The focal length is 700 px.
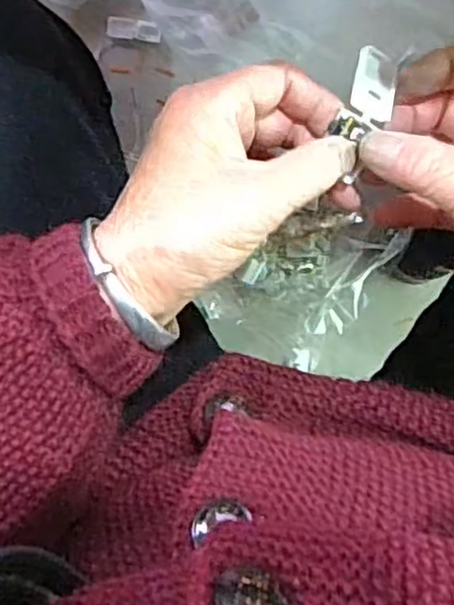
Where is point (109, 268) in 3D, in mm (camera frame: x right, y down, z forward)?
(-41, -13, 246)

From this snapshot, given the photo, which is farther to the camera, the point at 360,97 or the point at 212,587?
the point at 360,97

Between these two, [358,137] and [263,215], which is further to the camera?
[358,137]

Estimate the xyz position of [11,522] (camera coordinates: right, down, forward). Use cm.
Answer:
(-7.0, 7.0, 23.6)

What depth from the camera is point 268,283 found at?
0.70m

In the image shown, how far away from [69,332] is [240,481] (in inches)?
3.22

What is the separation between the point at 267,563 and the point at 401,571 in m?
0.04

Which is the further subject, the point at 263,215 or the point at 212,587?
the point at 263,215

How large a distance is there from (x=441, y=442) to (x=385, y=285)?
0.46 metres

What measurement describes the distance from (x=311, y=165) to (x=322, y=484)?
0.383 feet

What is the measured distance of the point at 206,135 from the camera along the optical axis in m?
0.25

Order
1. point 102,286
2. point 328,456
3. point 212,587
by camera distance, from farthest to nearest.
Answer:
1. point 328,456
2. point 102,286
3. point 212,587

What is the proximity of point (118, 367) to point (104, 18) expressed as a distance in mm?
556

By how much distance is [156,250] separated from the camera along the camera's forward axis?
241mm

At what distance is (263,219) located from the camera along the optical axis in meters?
0.25

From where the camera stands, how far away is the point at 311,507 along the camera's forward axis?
0.837ft

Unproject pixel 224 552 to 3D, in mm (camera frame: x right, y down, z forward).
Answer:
(-1, 65, 195)

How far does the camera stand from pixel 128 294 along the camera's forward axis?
0.25 m

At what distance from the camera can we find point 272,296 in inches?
27.66

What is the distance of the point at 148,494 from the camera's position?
0.29 meters

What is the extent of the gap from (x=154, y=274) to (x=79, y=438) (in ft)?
0.20

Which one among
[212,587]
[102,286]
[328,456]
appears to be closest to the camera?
[212,587]

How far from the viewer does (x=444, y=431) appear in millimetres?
292
